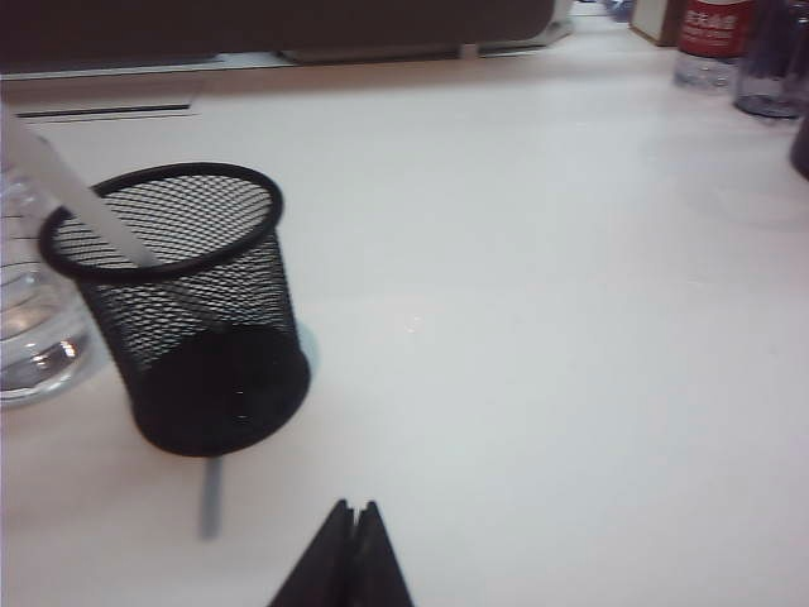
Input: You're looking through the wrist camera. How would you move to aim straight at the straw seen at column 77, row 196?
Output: Left 0.078 m, then up 0.028 m
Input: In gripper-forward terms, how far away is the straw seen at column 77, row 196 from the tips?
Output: 0.075 m
